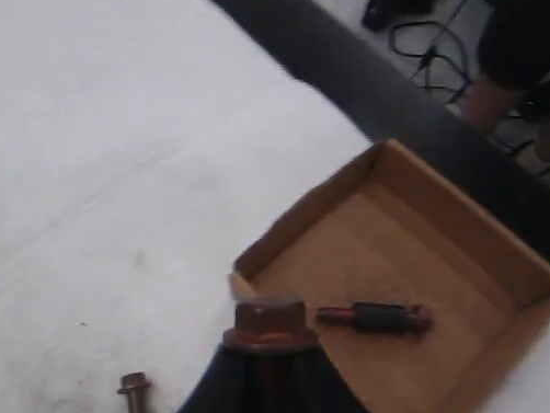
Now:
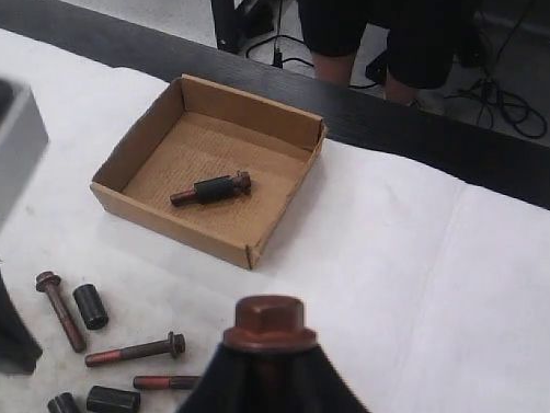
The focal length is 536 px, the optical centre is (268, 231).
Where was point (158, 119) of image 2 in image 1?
[333, 191]
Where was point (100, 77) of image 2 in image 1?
[268, 89]
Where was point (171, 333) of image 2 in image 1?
out of view
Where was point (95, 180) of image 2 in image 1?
[235, 267]
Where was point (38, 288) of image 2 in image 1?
[120, 392]
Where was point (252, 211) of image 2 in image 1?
[420, 370]
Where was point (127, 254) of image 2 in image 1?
hidden
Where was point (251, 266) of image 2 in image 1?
out of view
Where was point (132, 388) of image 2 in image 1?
out of view
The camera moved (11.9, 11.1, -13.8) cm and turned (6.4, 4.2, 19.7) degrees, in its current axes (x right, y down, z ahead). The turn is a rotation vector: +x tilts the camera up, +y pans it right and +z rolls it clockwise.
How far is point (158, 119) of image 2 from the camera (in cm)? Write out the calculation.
Same point in image 1: (333, 191)
Lens distortion: small
Corrected for the turn = (333, 191) rotated by (-6.4, -4.2, -19.7) degrees = (287, 237)
Disparity in x = 287 - 158 = 129 px
Pixels from centre = 287 - 268 = 19 px
Depth = (focal length * move right - pixels from centre * move ahead) / disparity = (536 * 11.9 - 19 * (-13.8)) / 129 = (6378.4 - (-262.2)) / 129 = 6640.6 / 129 = 51.5 cm
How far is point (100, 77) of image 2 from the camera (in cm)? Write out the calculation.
Same point in image 1: (268, 89)
Lens distortion: small
Corrected for the turn = (268, 89) rotated by (-6.4, -4.2, -19.7) degrees = (193, 164)
Disparity in x = 193 - 100 = 93 px
Pixels from centre = 193 - 268 = -75 px
Depth = (focal length * move right - pixels from centre * move ahead) / disparity = (536 * 11.9 - (-75) * (-13.8)) / 93 = (6378.4 - 1035) / 93 = 5343.4 / 93 = 57.5 cm
